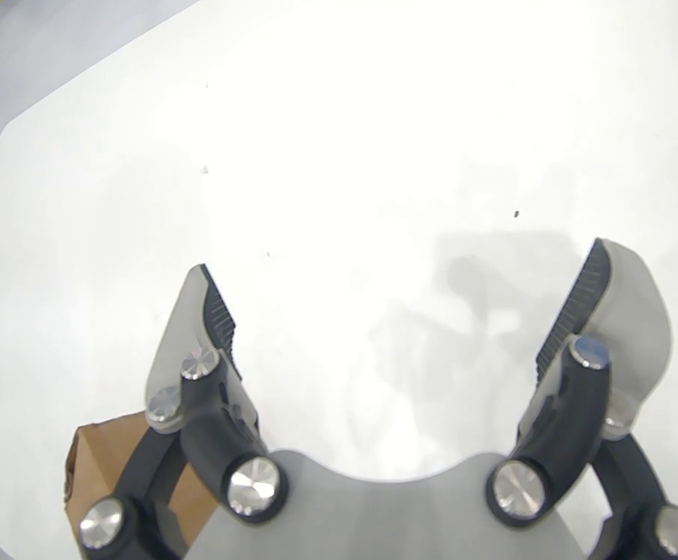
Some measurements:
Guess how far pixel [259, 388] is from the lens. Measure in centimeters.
Approximately 26.3 centimeters

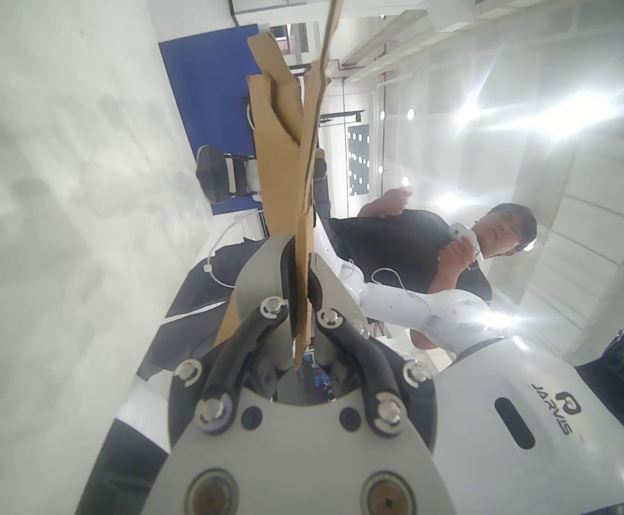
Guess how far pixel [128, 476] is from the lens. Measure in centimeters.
Approximately 53.8 centimeters

